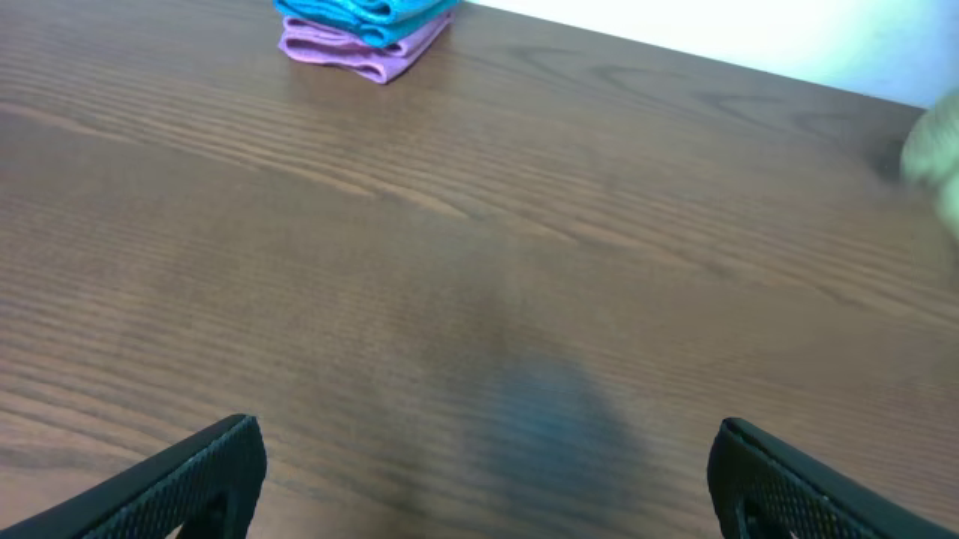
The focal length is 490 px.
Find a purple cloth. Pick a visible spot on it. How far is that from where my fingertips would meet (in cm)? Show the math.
Where the fingertips would meet: at (478, 442), depth ≈ 9.5 cm
Purple cloth: at (315, 44), depth ≈ 40.6 cm
Forward = object depth - fingertip depth = 40.6 - 9.5 = 31.1 cm
Right of the fingertips ≈ -14.0 cm
Down from the fingertips ≈ -22.4 cm
Distance = √(forward² + right² + down²) = √(31.1² + (-14.0)² + (-22.4)²) = 40.8 cm
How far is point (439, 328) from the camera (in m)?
0.261
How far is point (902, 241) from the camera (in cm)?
38.1
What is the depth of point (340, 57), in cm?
40.6
